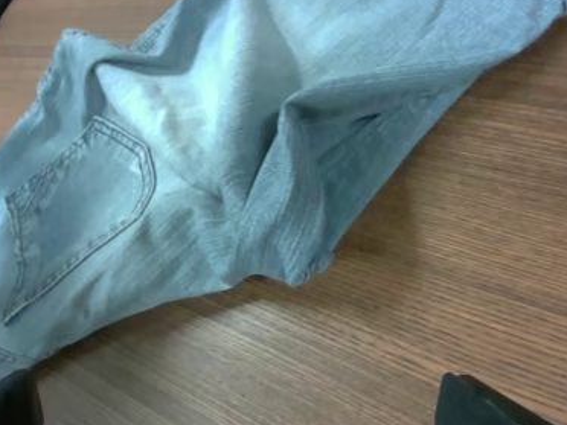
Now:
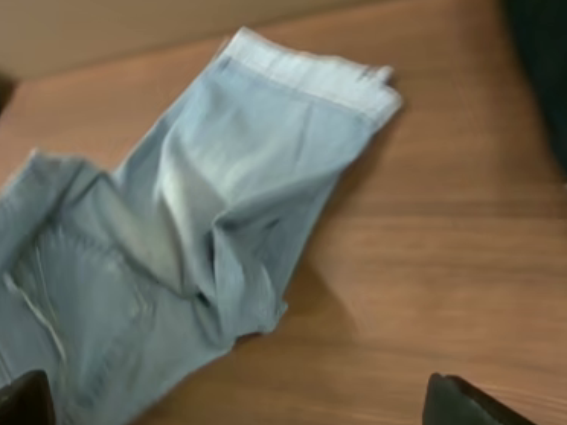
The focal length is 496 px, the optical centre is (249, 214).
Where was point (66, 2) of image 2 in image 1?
out of view
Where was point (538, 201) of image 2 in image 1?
out of view
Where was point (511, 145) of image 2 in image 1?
out of view
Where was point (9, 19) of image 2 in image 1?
out of view
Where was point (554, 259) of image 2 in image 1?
out of view
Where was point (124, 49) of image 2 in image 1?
out of view
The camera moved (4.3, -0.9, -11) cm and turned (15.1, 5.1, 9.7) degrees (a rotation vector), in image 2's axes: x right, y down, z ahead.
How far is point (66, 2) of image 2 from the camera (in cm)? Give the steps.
Match in image 1: out of view, so can't triangulate
Depth by eye: about 54.1 cm
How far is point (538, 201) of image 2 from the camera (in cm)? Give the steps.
Match in image 1: out of view, so can't triangulate
Depth by eye: about 32.8 cm
